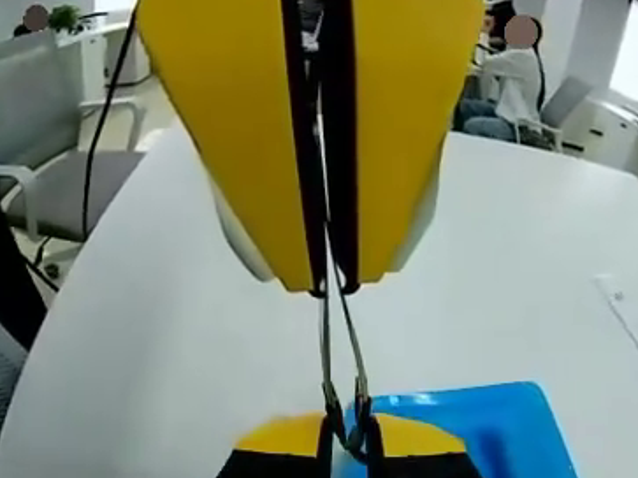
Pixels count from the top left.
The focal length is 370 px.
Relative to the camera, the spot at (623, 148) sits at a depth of 2.190 metres.
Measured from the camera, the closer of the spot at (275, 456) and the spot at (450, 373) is the spot at (275, 456).
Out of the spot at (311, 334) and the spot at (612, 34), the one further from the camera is the spot at (612, 34).
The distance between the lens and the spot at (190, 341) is 0.257 metres.
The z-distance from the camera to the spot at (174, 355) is 0.245 metres.
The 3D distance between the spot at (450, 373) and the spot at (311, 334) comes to 0.110 metres.
